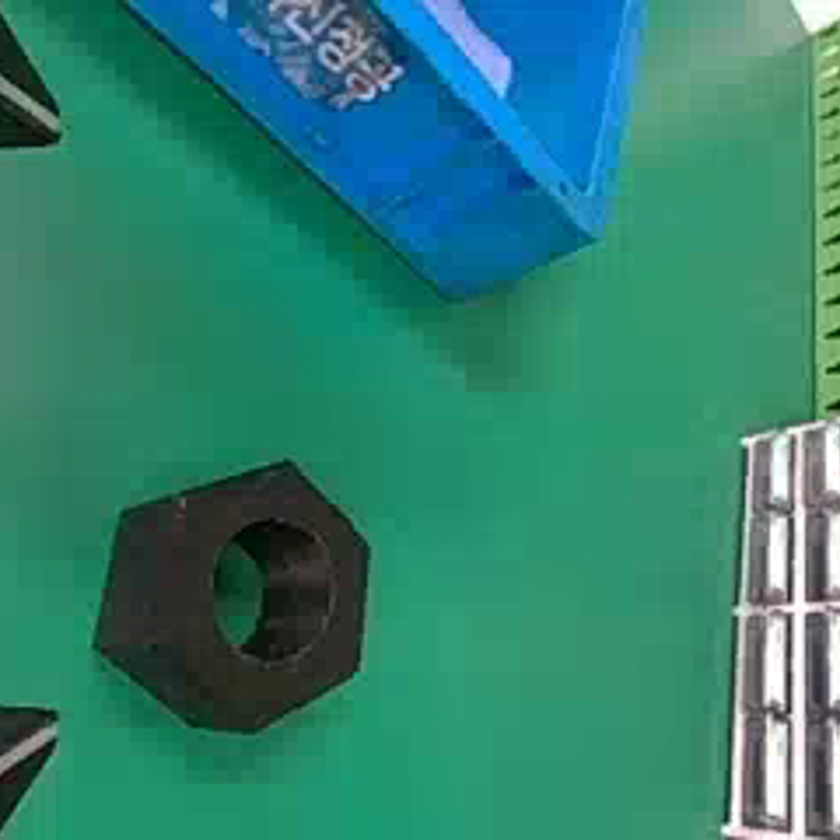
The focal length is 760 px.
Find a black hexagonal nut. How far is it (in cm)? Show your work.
Location: (229, 684)
Endpoints: (100, 648), (364, 566)
Apparent size = sqrt((364 - 100)^2 + (648 - 566)^2) = 276 px
True size ≈ 9.8 cm
Depth = focal length * true size / apparent size = 760 * 9.8 / 276 = 27.0 cm
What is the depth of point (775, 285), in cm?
82.5
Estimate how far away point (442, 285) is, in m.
0.429
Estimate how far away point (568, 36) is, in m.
0.503
